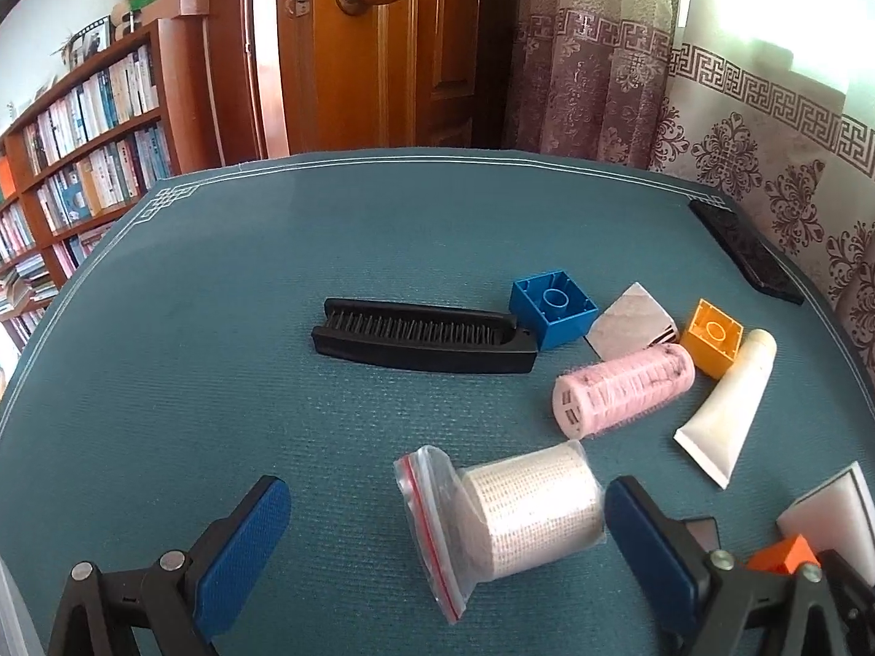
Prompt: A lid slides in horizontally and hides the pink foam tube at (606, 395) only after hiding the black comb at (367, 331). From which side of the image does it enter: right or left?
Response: Left

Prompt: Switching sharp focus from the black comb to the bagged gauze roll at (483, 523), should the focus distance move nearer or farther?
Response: Nearer

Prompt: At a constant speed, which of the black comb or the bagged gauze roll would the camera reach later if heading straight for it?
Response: The black comb

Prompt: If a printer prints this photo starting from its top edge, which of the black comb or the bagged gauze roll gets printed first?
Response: The black comb

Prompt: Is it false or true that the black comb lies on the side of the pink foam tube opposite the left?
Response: False

